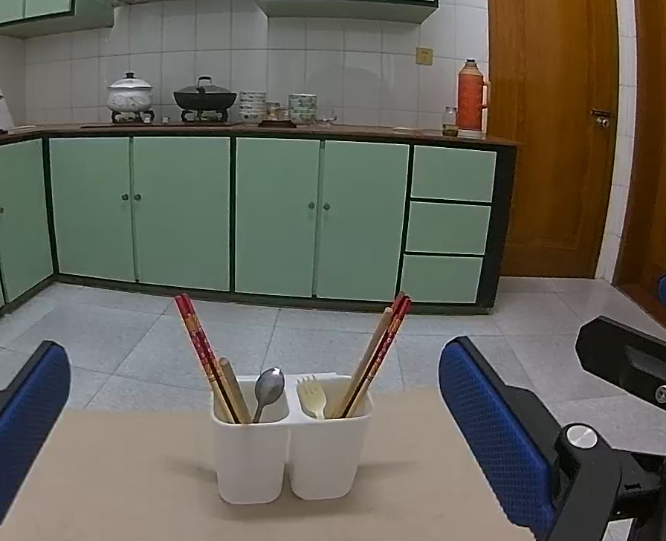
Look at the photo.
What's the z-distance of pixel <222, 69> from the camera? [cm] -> 213.9 cm
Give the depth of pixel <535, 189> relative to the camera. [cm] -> 235.0 cm
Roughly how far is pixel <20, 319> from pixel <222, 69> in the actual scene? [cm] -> 158.3 cm
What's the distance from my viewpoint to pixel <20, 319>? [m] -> 1.602 m
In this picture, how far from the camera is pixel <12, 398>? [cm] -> 8.2 cm
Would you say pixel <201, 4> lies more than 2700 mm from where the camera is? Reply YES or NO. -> NO
